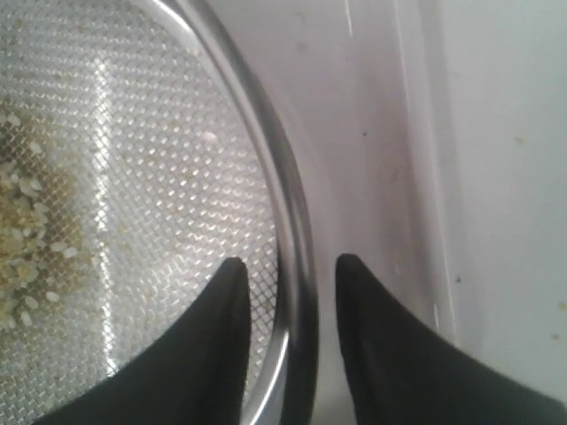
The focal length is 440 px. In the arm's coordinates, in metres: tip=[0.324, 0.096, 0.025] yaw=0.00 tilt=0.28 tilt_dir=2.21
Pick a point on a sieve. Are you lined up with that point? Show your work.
Sieve: pixel (140, 121)
Going straight down, the gripper lands at: (296, 294)
Error right in the picture ≈ -0.049 m
Error up in the picture ≈ 0.052 m
Picture right, in the arm's axes = (cos(yaw), sin(yaw)) = (cos(0.00), sin(0.00)) = (1.000, 0.000)
Picture up, in the arm's axes = (-sin(yaw), cos(yaw)) = (0.000, 1.000)
Move = error right · picture right + error up · picture up = -0.049 · (1.000, 0.000) + 0.052 · (0.000, 1.000) = (-0.049, 0.052) m
Goal = tip + move = (0.324, 0.096) + (-0.049, 0.052) = (0.275, 0.148) m
Length of the move = √((-0.049)² + 0.052²) = 0.071 m
Lined up (within 0.02 m)? 0.071 ≥ 0.02, so no
